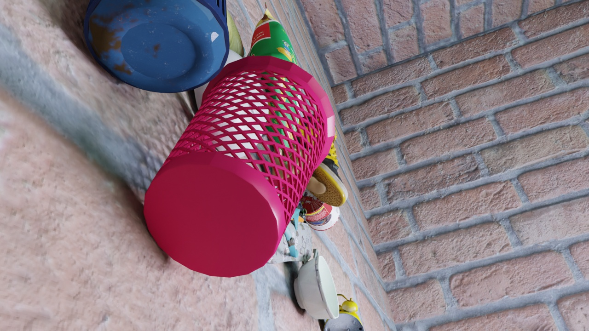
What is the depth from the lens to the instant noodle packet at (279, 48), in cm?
79.0
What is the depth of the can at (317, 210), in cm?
99.0
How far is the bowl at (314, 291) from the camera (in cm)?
78.3
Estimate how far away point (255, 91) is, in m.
0.86
